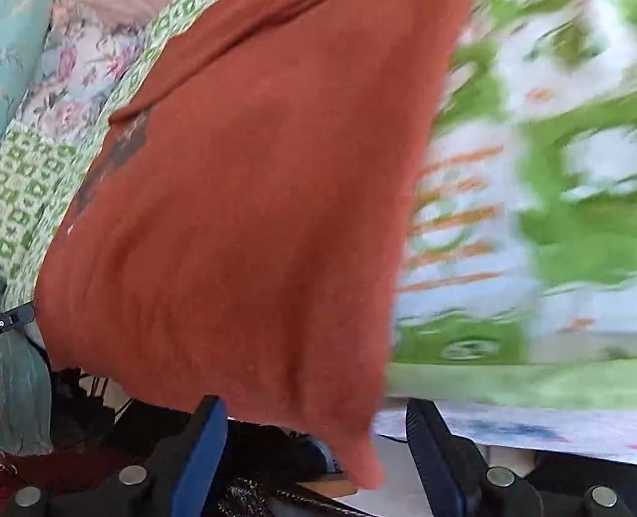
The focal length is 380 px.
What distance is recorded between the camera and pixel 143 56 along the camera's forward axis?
0.595 m

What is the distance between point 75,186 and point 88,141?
16.2 cm

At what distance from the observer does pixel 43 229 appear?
17.45 inches

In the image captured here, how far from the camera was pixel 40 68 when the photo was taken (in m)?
0.662

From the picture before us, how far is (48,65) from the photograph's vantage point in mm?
665

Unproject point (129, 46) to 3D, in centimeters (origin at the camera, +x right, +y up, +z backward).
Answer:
(-43.8, 51.9, -71.9)

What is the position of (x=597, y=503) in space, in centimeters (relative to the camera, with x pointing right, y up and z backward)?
(5.8, -4.7, -4.9)

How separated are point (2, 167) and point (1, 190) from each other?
59mm

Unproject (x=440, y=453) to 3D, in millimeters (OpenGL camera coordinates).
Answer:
(29, -44, -76)

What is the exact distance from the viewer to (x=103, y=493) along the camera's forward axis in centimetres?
5.8

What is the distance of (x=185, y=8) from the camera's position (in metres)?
0.577

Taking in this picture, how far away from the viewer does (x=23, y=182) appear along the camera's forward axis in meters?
0.588

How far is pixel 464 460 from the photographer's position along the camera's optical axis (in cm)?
7.3

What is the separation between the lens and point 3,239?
1.758 feet
